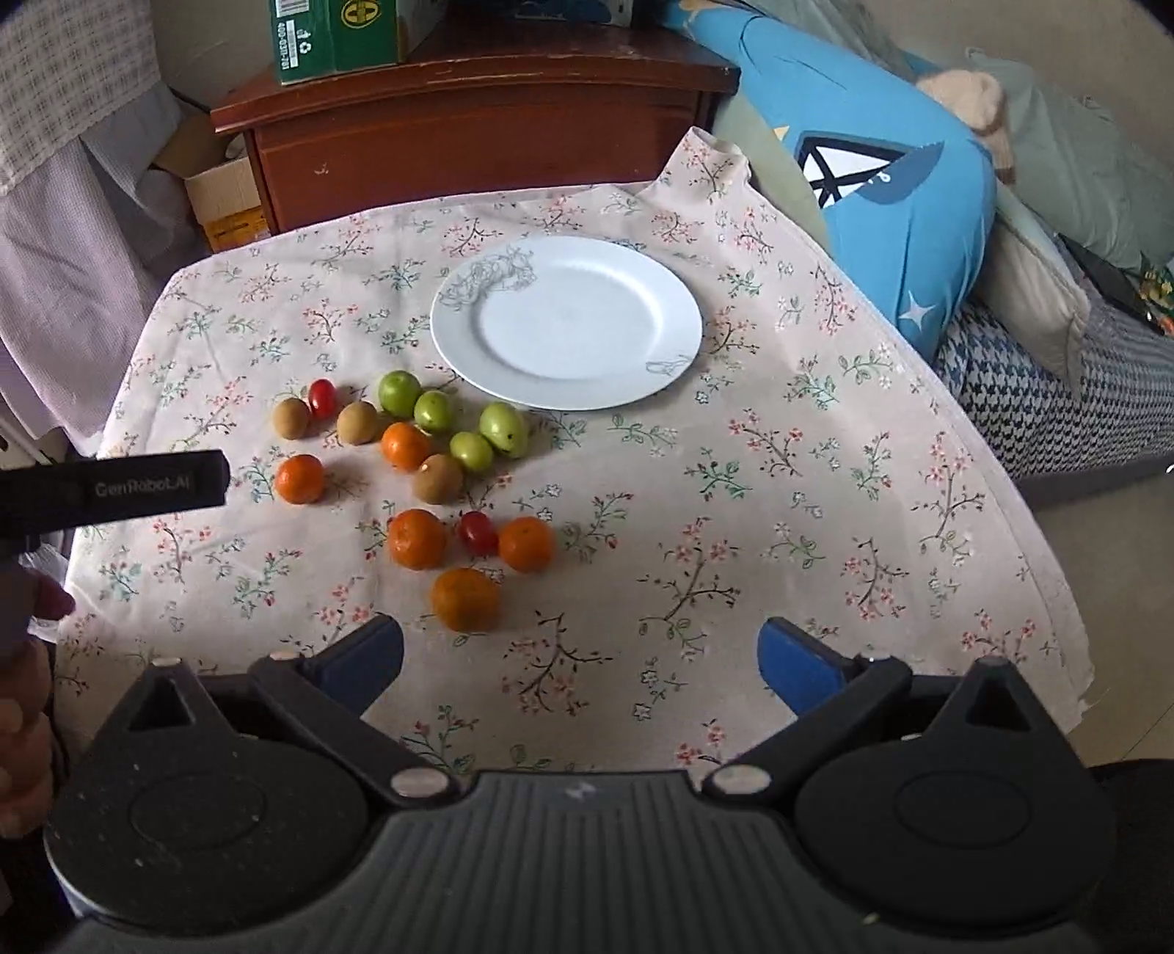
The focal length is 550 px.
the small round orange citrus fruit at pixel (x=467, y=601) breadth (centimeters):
3.5
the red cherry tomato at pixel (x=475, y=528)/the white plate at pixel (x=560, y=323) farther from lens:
white plate
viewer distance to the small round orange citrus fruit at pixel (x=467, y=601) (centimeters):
26.4
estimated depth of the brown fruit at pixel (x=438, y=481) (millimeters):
305
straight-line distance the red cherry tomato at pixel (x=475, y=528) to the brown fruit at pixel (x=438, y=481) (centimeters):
3.5
